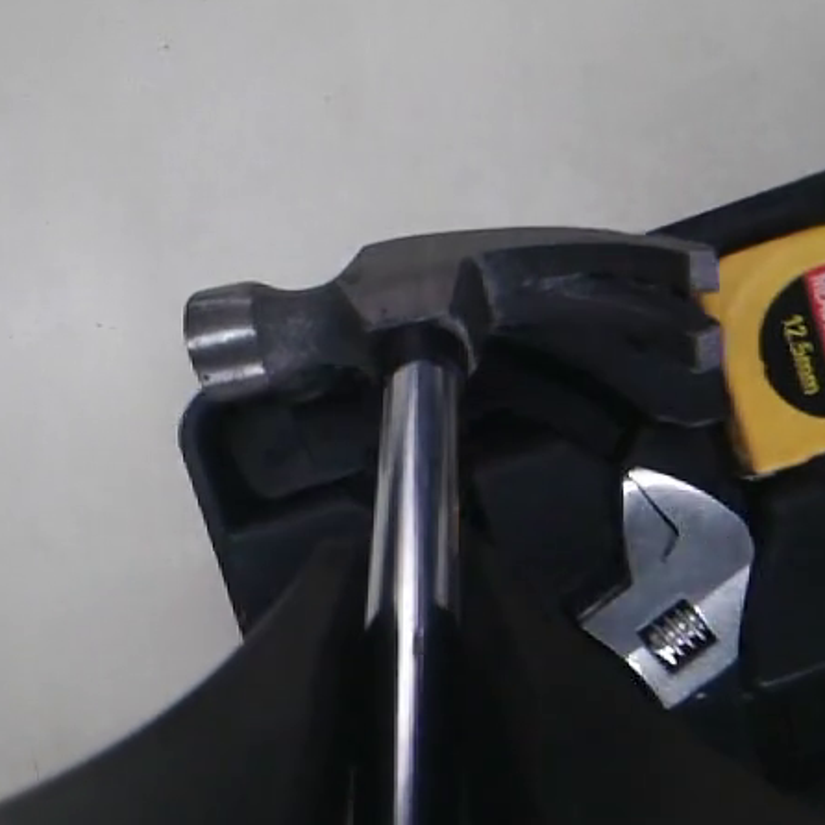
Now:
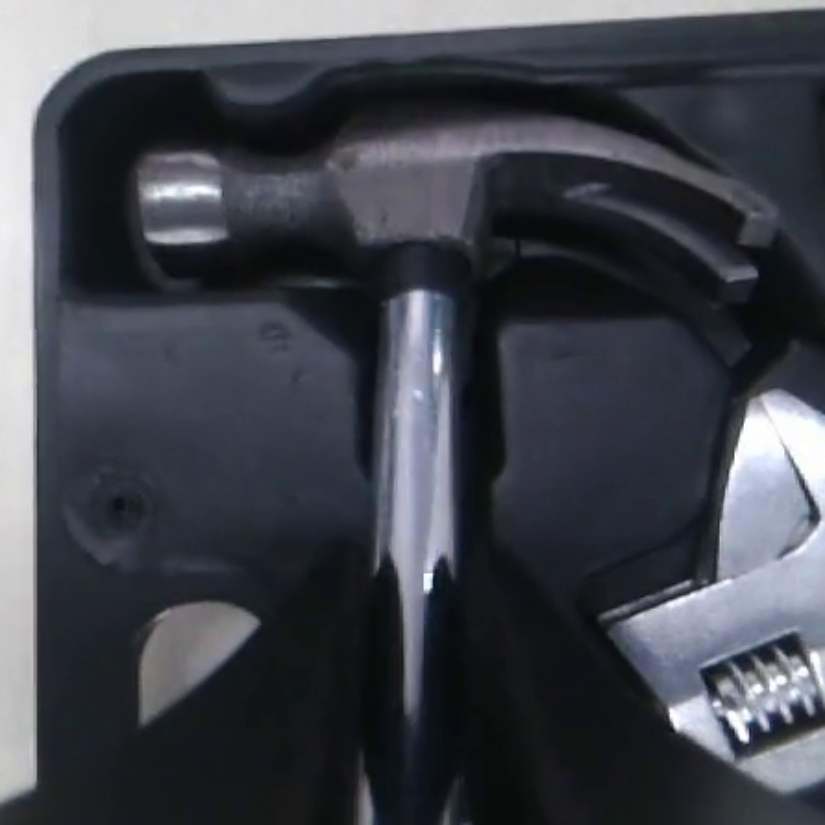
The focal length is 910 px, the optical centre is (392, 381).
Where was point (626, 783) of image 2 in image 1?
on the gripper
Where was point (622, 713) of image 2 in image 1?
on the gripper
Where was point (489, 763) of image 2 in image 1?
on the gripper
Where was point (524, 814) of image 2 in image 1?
on the gripper
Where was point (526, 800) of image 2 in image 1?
on the gripper
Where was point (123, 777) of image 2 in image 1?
on the gripper
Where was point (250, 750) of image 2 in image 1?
on the gripper
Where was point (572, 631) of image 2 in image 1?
on the gripper
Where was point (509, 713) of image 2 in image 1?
on the gripper
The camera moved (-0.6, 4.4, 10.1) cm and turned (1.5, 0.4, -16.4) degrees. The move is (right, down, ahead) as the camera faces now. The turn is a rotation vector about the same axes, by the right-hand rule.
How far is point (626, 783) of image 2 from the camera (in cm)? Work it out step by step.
Same point in image 1: it moves with the camera, so can't triangulate
Depth by eye ≈ 6.4 cm
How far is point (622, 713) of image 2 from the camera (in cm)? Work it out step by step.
Same point in image 1: it moves with the camera, so can't triangulate
Depth by eye ≈ 7.6 cm
